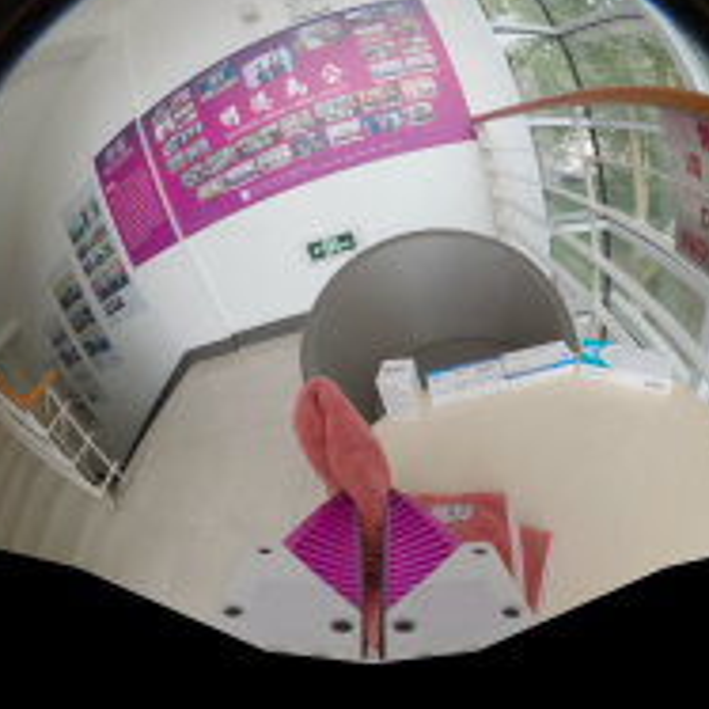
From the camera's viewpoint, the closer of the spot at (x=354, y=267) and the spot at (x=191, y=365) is the spot at (x=354, y=267).
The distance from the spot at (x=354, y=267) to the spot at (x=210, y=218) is 1.67 m.
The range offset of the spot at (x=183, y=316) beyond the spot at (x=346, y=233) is 0.49 m.
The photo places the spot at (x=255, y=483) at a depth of 1.46 m.
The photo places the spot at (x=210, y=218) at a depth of 2.11 m.
